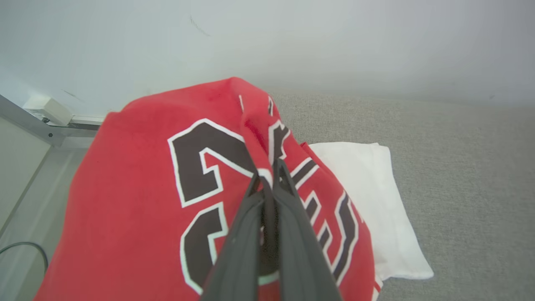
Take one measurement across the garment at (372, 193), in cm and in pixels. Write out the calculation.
Physical size ~ 13.1 cm
Endpoints: (346, 142), (417, 279)
Size in pixels = sqrt((417 - 346)**2 + (279 - 142)**2) = 154 px
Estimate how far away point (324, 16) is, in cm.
29.6
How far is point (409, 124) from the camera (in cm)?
23.3
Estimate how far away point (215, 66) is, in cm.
38.9
